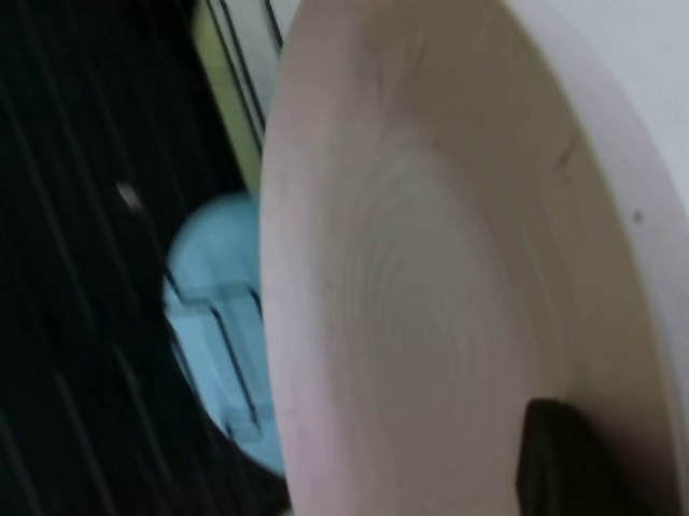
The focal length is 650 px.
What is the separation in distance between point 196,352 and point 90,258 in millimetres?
98

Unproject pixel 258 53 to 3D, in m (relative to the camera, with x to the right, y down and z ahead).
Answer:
(-0.054, -0.164, 0.481)

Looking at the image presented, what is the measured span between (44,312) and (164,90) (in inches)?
7.82

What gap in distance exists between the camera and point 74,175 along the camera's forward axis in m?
0.44

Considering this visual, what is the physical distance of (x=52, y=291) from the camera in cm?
41.5

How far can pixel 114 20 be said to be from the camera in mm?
487

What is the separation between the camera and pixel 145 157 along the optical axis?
484 mm

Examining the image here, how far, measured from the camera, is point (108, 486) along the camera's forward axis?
0.42 m

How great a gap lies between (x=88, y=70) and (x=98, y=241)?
0.12 metres

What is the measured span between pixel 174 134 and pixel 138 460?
0.24 m

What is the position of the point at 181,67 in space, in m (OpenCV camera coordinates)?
(-0.119, -0.165, 0.517)

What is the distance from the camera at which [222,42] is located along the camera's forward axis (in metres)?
0.50

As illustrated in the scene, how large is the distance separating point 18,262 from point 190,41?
222 millimetres

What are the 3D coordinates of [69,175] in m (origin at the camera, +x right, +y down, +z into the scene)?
(-0.176, -0.067, 0.439)

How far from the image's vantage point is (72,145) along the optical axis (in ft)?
1.46

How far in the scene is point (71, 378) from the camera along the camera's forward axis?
414 mm

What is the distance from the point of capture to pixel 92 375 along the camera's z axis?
42.4 centimetres

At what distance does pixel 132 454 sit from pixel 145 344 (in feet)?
0.24
